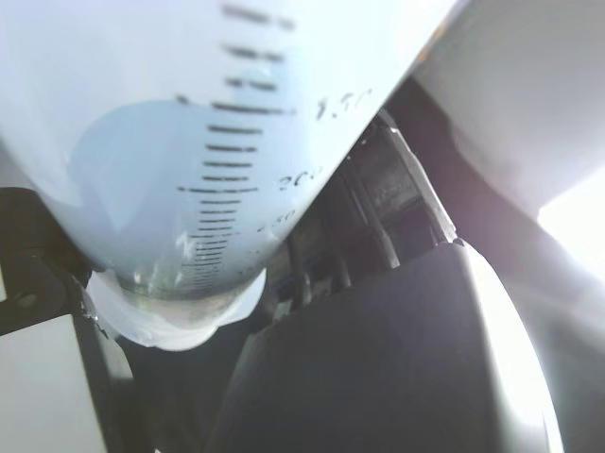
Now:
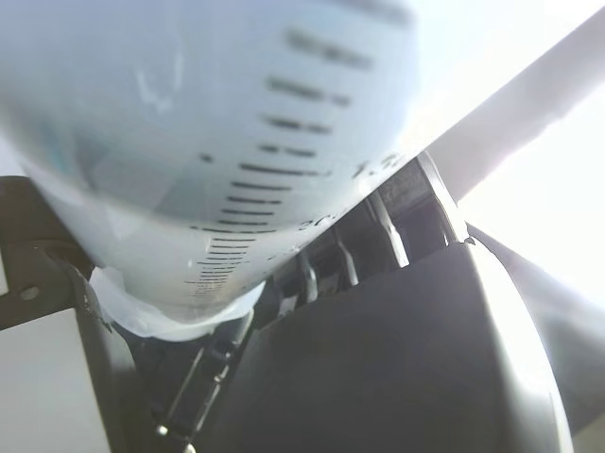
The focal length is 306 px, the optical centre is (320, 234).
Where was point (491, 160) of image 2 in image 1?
[579, 173]
